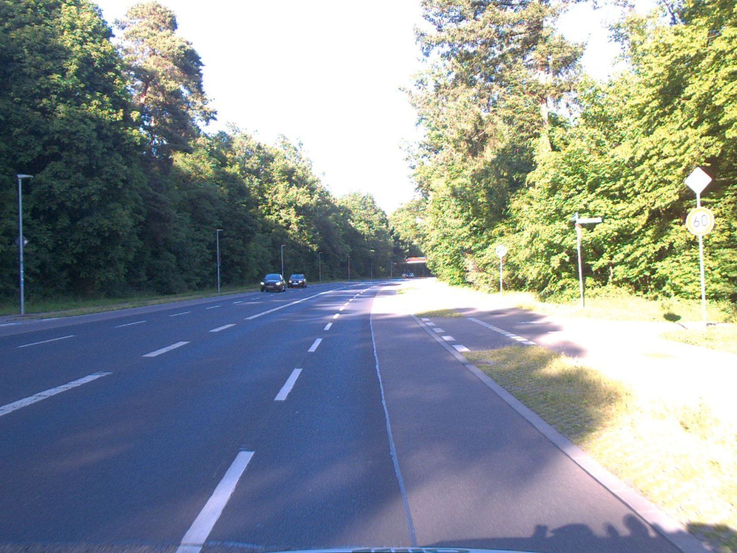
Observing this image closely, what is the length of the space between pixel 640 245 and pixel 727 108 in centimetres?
546

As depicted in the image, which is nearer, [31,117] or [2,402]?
[2,402]

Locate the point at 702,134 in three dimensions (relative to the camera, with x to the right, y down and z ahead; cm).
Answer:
(1255, -509, 2786)

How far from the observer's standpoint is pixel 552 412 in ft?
27.8

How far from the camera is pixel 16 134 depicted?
34.9 metres

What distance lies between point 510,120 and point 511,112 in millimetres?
914

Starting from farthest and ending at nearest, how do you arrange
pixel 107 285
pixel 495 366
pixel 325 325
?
pixel 107 285 → pixel 325 325 → pixel 495 366

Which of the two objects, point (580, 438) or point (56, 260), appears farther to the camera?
point (56, 260)

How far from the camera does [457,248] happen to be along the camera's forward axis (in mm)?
60209

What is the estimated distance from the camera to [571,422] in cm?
800

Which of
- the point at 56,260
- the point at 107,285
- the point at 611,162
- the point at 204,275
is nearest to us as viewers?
the point at 611,162

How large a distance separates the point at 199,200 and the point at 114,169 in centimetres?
3085

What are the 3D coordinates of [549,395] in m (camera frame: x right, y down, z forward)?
(2.34, 1.46, 9.59)

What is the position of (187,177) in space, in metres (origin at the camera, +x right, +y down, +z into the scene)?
(-17.73, -9.25, 72.97)

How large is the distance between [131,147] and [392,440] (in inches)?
1402

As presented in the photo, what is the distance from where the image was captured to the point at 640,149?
25.2 m

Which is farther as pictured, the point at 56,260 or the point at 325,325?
the point at 56,260

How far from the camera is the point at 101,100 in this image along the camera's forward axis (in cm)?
3785

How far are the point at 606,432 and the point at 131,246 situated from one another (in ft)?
128

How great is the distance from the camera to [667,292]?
29064mm

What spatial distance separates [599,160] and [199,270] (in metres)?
44.5

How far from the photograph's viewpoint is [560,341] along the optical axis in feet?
55.5

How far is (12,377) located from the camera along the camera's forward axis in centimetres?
1090
